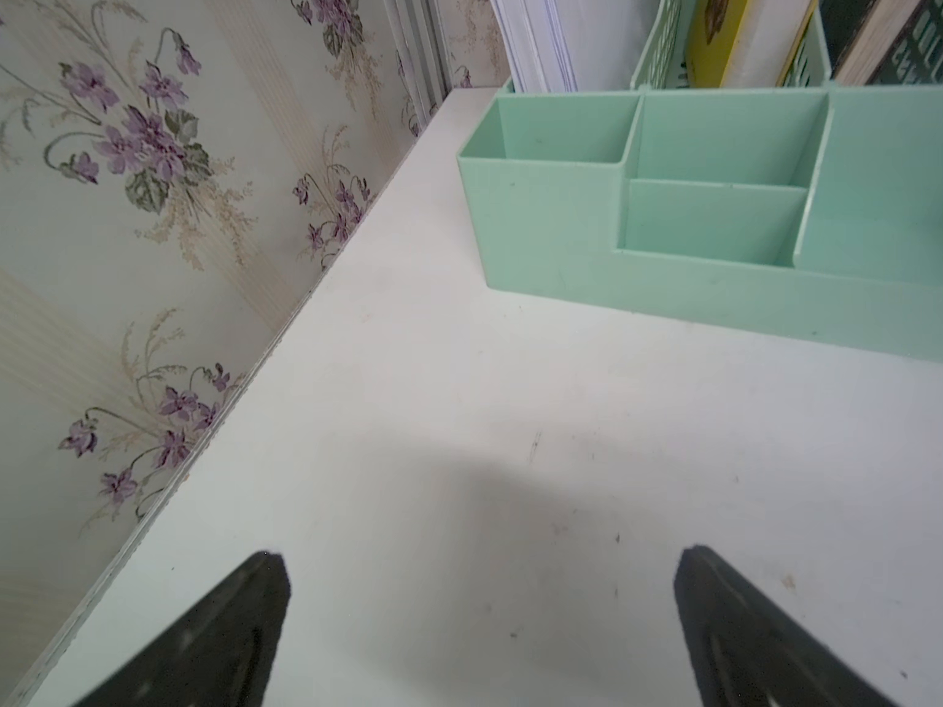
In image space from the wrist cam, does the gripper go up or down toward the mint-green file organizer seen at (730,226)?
Up.
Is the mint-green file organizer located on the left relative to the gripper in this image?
No.
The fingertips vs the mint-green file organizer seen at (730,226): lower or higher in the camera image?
Lower.
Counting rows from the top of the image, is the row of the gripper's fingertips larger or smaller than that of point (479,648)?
Smaller.
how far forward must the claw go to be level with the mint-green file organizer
~14.8 cm.
